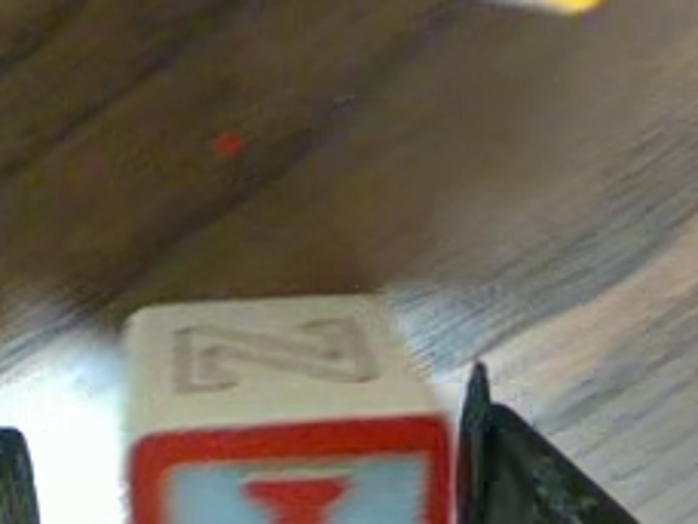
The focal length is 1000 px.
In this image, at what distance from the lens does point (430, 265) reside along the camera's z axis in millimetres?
121

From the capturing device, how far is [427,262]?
4.76 inches

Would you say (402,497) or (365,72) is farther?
(365,72)

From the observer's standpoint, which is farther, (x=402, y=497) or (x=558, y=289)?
(x=558, y=289)

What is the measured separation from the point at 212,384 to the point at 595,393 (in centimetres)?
5.5

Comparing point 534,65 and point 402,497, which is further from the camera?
point 534,65

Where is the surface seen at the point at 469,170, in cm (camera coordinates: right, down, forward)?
(1.4, -1.1, 11.9)

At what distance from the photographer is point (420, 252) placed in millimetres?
121

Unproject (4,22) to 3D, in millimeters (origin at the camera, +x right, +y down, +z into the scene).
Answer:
(-38, -26, 103)

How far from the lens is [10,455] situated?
90 mm

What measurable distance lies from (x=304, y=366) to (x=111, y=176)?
0.103 feet

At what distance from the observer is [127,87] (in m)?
0.108

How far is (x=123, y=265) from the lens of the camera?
0.373 ft

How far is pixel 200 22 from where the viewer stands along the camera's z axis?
0.107 metres

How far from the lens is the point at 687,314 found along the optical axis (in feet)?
0.425

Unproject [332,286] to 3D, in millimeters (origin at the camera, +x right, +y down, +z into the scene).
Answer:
(-2, 3, 119)

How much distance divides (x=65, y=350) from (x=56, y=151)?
2.4 cm

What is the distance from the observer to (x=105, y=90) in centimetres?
10.7

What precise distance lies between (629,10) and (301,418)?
0.205 ft

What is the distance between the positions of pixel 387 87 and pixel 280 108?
0.49 inches

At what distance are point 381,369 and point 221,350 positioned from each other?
0.67 inches
